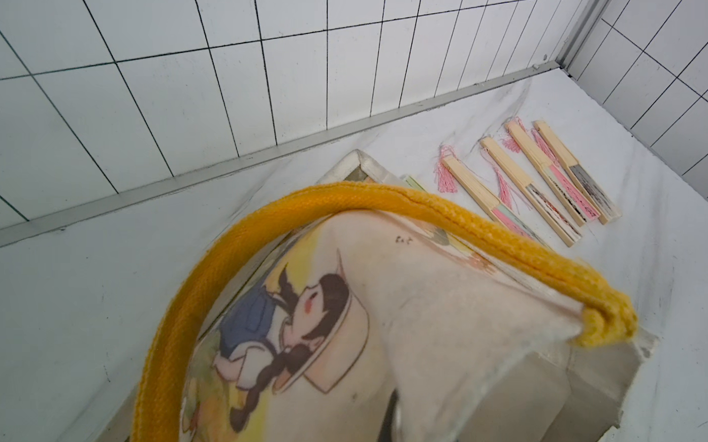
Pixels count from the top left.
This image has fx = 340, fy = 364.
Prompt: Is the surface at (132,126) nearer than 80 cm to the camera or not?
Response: yes

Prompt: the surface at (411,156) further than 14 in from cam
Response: yes

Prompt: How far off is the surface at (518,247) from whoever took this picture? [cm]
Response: 9.6 cm

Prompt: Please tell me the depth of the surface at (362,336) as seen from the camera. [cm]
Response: 10.5 cm

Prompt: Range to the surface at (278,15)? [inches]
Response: 14.8 in

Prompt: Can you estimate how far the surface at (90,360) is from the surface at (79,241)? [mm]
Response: 121 mm

